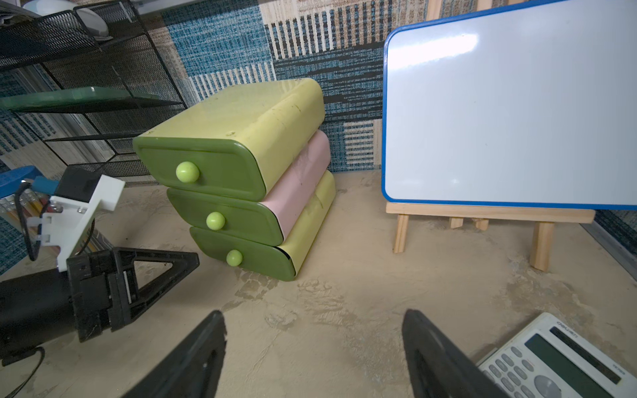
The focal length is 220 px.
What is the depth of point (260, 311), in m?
0.332
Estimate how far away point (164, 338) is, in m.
0.325
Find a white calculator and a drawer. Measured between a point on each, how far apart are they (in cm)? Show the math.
White calculator: at (547, 364), depth ≈ 22.4 cm
Drawer: at (224, 150), depth ≈ 23.2 cm
Offset in the image plane ≈ 38.5 cm
Depth offset = 23.2 - 22.4 = 0.8 cm
Straight-line distance = √(offset in the image plane² + depth offset²) = √(38.5² + 0.8²) = 38.5 cm
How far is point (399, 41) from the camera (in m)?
0.281
